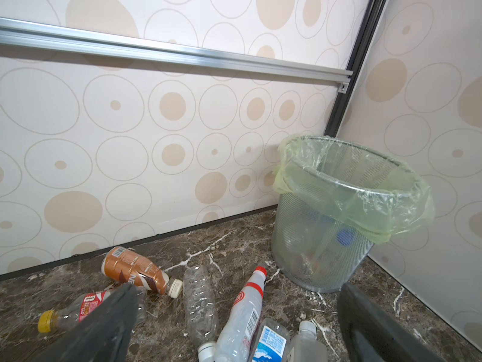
Tell me: left or right, which way does the frosted bottle @ (201, 317) have to move in this photo to be in line with the gripper?
a) left
b) right
=> b
Which sideways direction is away from the brown bottle @ (127, 267) for the gripper, left or right?
a) right
b) left
=> a
Given the location of the brown bottle @ (127, 267), what camera-frame translation (left/right, up/down, forward/back) would bring the white bottle @ (233, 343) to it?
a) left by 217 mm, down by 77 mm and forward by 91 mm
b) right by 217 mm, down by 77 mm and forward by 91 mm
c) right by 217 mm, up by 77 mm and forward by 91 mm
d) left by 217 mm, up by 77 mm and forward by 91 mm
=> d
After the gripper moves 110 mm in its pointing direction, are the fingertips beyond the point level with the frosted bottle @ (201, 317)?
a) Yes
b) No
=> b
To narrow the gap to the frosted bottle @ (201, 317), which vertical direction should the gripper move in the picture?
a) up
b) down
=> b
